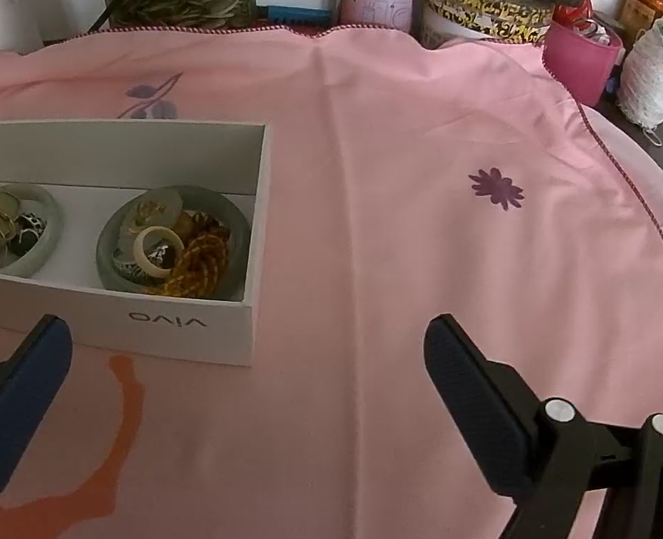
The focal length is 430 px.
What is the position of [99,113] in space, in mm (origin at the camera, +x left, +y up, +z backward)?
(151, 101, -240)

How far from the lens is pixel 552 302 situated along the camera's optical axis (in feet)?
0.64

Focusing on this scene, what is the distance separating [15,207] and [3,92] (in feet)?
0.40

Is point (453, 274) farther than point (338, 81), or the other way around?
point (338, 81)

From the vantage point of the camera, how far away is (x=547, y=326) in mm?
187

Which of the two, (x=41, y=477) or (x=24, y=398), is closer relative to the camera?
(x=24, y=398)

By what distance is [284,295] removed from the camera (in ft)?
0.60

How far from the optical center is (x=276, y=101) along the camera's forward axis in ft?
0.87

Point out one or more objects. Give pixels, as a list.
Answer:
- ring [157,248]

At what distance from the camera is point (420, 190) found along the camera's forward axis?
0.750 ft

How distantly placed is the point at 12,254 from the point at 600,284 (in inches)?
11.91

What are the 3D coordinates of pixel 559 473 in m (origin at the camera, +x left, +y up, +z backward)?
(-0.040, -0.036, -0.060)

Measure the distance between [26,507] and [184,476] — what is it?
0.211 ft

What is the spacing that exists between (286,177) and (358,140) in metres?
0.05

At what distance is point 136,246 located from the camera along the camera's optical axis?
0.16m

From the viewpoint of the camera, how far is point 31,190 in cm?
18.7

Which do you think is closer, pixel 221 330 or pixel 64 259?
pixel 221 330

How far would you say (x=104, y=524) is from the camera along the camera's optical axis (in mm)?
119
